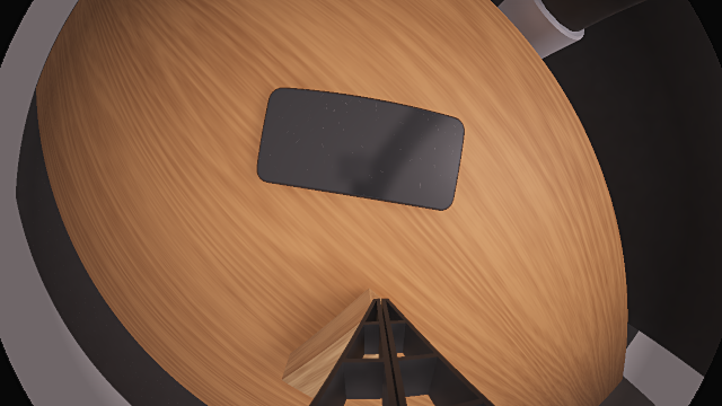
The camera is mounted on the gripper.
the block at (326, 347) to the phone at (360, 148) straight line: 144 mm
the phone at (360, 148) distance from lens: 158 mm
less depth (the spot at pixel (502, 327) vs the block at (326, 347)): the block at (326, 347)
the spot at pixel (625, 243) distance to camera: 343 mm
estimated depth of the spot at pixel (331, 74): 158 mm
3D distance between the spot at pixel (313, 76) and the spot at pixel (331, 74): 13 mm
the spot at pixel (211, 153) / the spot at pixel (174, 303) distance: 164 mm
